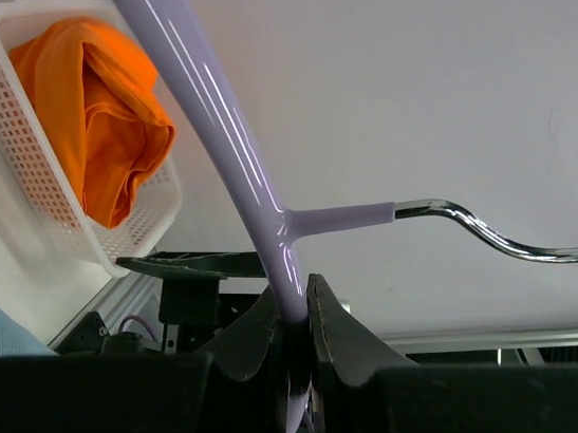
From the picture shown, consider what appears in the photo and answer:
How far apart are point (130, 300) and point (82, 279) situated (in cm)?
12.2

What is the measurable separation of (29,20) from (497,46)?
0.596 metres

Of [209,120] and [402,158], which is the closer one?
[209,120]

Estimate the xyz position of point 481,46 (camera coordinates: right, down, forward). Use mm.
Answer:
(271, -239, 577)

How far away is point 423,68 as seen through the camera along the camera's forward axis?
1.982ft

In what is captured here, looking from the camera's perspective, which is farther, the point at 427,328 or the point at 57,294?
the point at 427,328

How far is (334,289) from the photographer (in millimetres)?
819

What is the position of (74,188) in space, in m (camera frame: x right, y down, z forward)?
(-0.262, -0.034, 0.507)

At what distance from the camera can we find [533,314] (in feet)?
2.515

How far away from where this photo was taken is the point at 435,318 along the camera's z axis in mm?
807

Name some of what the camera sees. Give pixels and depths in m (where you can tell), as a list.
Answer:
- purple rod [239, 163]: 0.084 m
- metal hook [502, 242]

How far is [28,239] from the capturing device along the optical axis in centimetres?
55.2

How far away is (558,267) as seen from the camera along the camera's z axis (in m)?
0.714

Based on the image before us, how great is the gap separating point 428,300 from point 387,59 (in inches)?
17.78

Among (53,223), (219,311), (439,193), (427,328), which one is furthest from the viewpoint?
(427,328)

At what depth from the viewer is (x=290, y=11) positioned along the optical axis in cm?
60.2

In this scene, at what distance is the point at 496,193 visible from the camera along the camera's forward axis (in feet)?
2.205

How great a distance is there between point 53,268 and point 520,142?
2.359 ft
